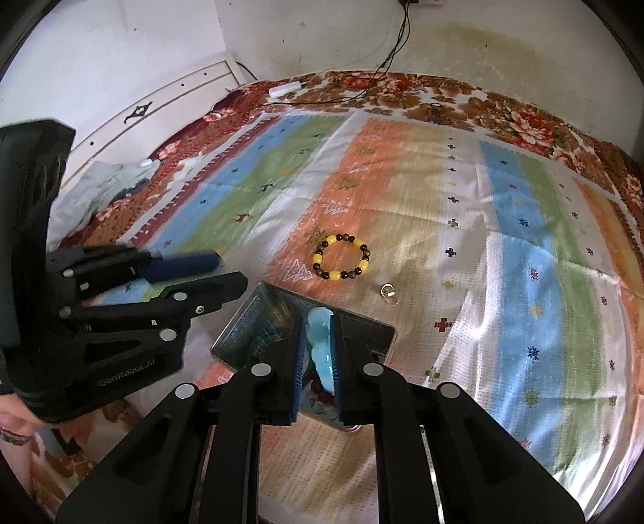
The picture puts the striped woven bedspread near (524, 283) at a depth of 25 centimeters.
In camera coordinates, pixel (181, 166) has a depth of 61 centimeters.
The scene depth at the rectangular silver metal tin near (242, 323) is 23 centimeters.
